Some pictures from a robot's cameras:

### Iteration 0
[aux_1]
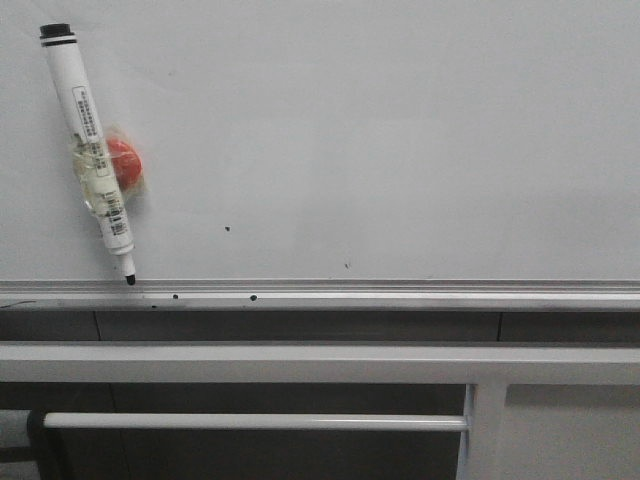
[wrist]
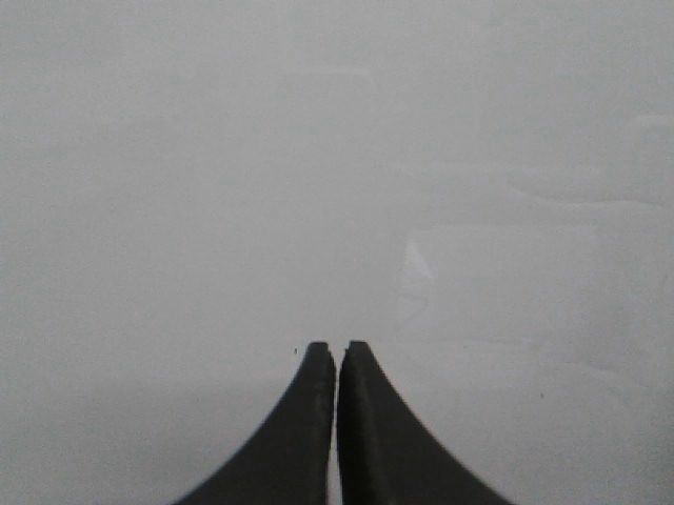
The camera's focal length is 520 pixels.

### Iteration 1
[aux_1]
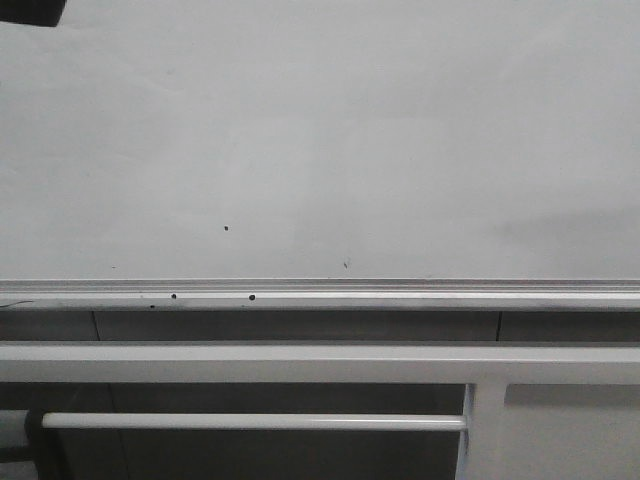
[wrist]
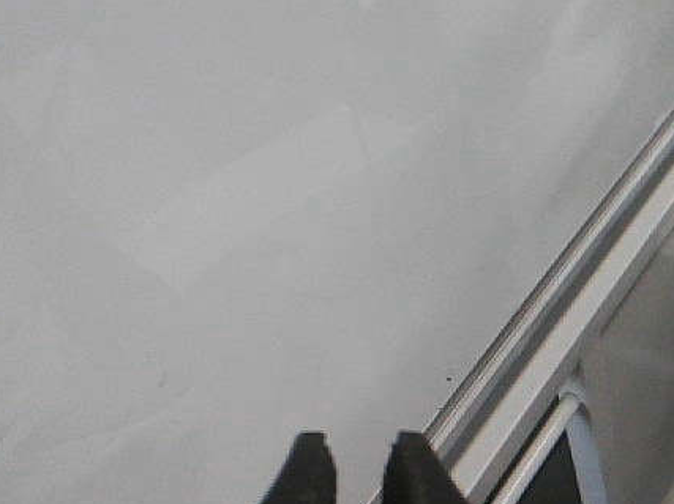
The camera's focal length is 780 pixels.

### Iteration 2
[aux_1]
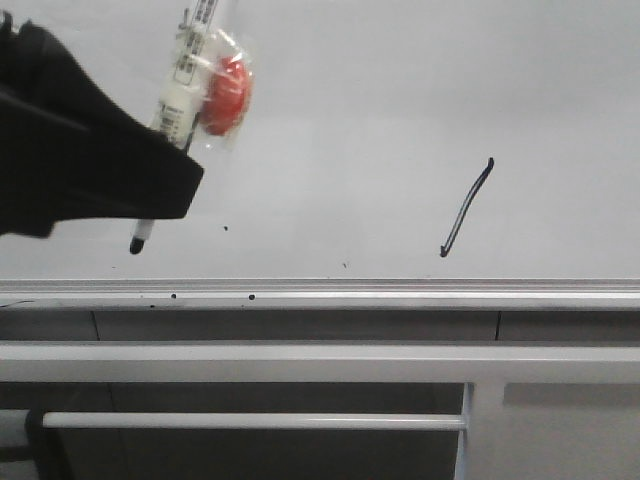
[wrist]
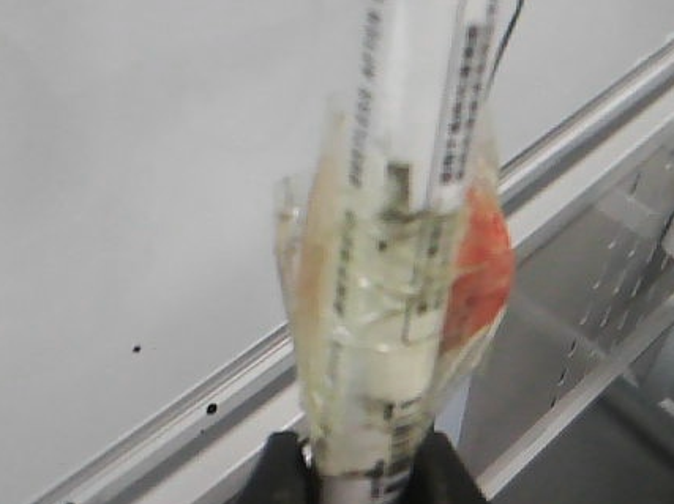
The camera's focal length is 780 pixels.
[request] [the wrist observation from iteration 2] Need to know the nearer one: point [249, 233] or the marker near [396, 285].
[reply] the marker near [396, 285]
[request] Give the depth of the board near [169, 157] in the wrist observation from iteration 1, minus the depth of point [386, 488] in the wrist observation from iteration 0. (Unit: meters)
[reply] 0.12 m
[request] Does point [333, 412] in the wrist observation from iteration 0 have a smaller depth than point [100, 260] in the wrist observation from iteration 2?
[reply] yes
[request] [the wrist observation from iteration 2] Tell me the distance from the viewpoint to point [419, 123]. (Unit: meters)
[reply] 0.08 m
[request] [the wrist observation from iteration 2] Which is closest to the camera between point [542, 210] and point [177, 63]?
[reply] point [177, 63]
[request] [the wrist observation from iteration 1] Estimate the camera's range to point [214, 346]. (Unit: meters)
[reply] 0.21 m
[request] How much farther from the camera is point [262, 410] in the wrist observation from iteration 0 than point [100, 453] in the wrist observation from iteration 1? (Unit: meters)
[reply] 0.04 m
